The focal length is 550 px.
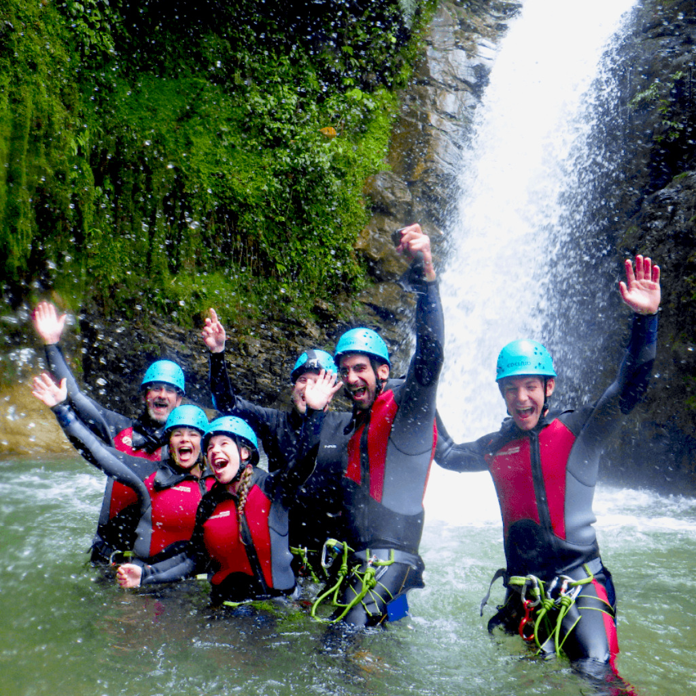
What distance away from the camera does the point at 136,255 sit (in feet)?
30.3

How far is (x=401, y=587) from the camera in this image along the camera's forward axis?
108 inches

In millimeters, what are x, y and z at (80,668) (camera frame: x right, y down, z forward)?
(-1174, 1407, 2412)

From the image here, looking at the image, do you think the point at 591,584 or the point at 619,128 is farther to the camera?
the point at 619,128

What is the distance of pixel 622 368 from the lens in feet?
8.16

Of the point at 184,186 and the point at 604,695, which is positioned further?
the point at 184,186

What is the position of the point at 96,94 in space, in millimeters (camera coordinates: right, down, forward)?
(-4199, -4245, 9188)

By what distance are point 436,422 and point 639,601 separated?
2.22 metres

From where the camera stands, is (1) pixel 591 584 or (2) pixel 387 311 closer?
(1) pixel 591 584

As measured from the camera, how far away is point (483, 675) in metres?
2.62

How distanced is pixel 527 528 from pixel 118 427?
122 inches

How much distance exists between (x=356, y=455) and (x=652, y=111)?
976 centimetres

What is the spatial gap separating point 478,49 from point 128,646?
43.5 feet

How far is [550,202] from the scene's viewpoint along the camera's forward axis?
1059cm

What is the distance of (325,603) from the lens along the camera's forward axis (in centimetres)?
330

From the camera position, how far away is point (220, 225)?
9594mm

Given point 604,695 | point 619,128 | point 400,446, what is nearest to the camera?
point 604,695

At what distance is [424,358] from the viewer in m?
2.66

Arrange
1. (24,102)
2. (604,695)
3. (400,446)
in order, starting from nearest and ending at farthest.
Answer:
(604,695), (400,446), (24,102)

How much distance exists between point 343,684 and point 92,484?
5671 mm

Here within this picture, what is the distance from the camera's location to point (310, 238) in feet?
33.0

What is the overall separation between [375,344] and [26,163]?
301 inches

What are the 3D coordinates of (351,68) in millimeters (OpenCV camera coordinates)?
(77, -5739, 11273)
